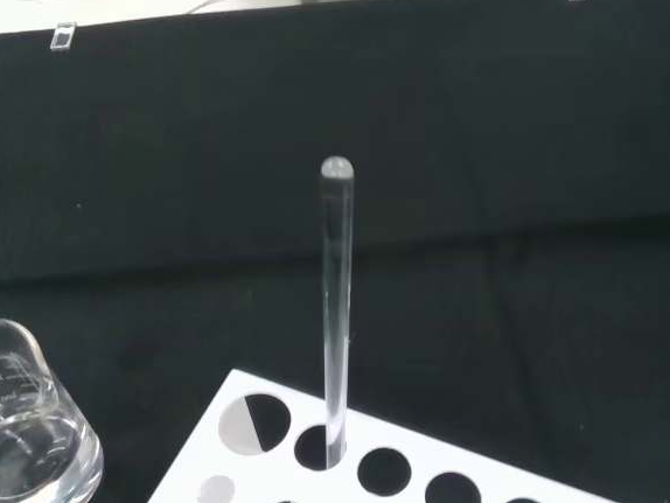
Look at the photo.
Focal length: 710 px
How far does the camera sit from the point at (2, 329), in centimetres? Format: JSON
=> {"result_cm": 34.4}
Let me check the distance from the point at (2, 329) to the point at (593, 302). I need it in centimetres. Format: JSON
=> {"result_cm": 33.2}
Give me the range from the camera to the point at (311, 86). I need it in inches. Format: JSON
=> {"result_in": 24.4}
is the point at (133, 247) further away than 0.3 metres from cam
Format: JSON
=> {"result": true}
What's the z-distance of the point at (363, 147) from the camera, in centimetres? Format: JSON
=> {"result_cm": 56.0}
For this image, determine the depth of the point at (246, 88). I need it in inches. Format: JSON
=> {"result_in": 24.6}
